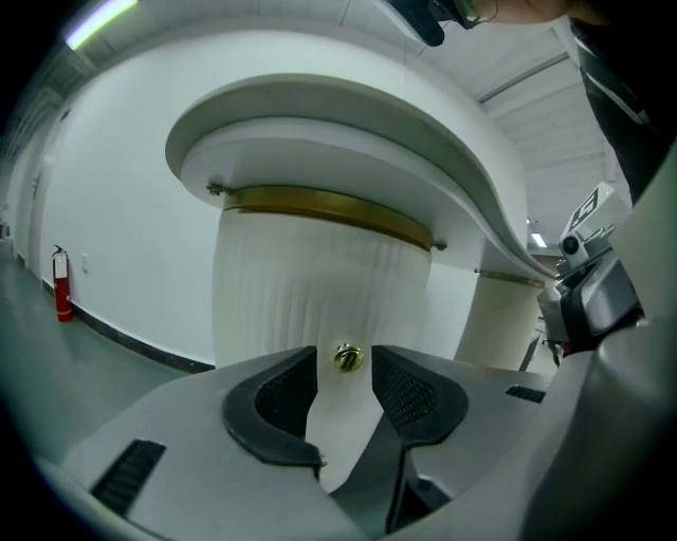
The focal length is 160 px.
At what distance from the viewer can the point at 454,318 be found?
2.871ft

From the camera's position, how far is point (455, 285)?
0.835m

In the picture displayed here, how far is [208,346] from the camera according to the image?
521mm
